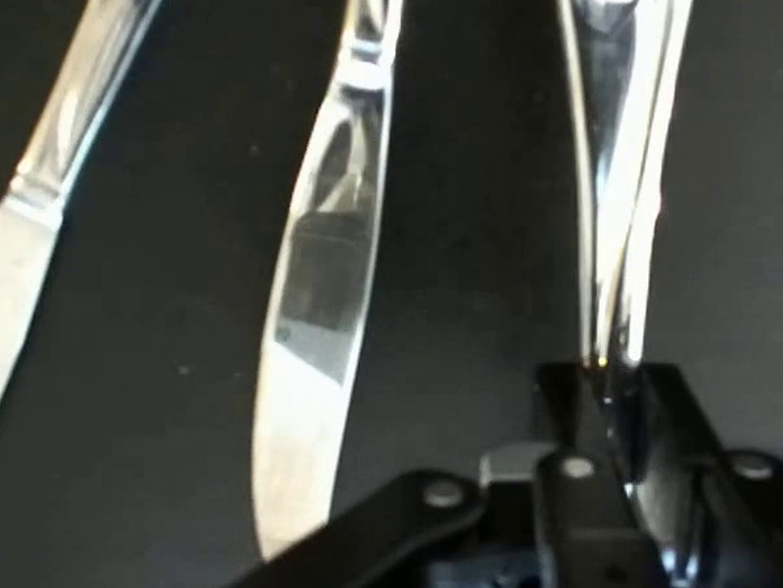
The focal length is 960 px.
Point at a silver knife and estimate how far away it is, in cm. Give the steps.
Pixel: (329, 245)
Edge pixels: (291, 203), (379, 220)
Size in pixels = √((379 − 291)² + (220 − 203)²) = 90 px
True size ≈ 1.7 cm
Depth = focal length × true size ÷ size in pixels = 960 × 1.7 ÷ 90 = 18.1 cm
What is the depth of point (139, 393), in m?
0.195
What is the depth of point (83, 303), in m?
0.188
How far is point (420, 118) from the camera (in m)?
0.180
